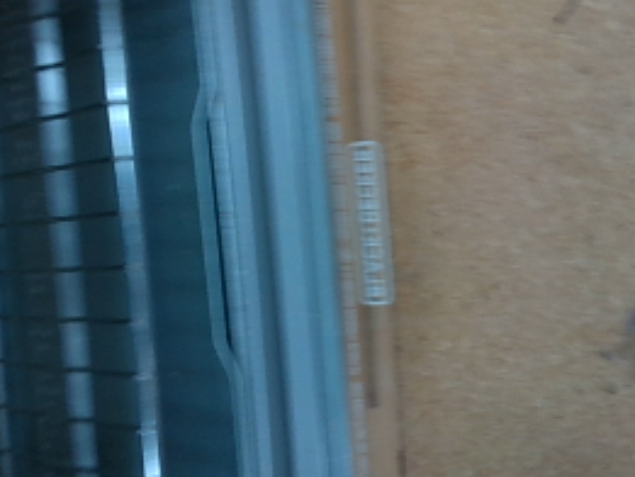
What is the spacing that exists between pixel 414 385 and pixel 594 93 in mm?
147

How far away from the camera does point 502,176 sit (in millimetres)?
306

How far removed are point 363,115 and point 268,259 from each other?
0.089 metres

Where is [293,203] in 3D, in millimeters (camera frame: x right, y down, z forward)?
(-9, -14, 285)

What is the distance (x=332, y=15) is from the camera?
0.304m

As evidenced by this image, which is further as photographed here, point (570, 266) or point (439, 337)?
point (439, 337)

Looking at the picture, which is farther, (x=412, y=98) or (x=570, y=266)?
(x=412, y=98)

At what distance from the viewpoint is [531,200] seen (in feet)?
0.981

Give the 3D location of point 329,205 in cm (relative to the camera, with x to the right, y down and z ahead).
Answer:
(0.5, -1.3, 28.5)

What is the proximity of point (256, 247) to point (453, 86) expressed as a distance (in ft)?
0.365

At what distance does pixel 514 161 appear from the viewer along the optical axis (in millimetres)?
302

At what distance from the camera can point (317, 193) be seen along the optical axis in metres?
0.284

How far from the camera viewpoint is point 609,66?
277 mm

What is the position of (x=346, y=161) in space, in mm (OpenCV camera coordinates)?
(11, -30, 286)

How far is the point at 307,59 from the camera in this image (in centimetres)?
28.4

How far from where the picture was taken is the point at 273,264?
286 millimetres

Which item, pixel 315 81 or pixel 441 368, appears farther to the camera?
pixel 441 368

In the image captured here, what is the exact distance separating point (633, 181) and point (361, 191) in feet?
0.329

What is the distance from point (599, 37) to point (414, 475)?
20.3 cm

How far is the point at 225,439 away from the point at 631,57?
208 mm

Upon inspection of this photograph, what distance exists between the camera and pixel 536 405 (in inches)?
11.92
